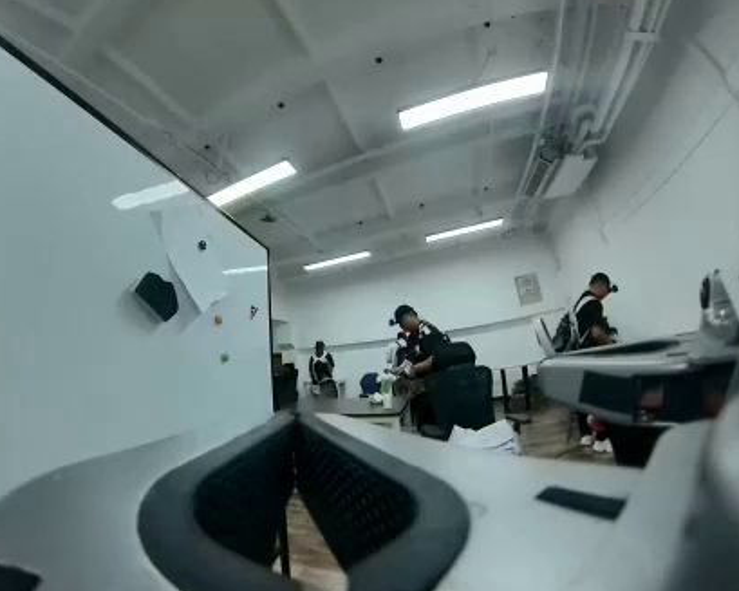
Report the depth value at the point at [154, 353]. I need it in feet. About 1.6ft.
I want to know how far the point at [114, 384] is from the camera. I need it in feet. Looks like 1.2ft.
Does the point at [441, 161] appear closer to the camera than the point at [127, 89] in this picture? no
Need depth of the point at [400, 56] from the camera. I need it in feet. The camera is 7.2ft from the point at [400, 56].
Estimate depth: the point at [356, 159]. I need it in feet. 10.7ft from the camera.
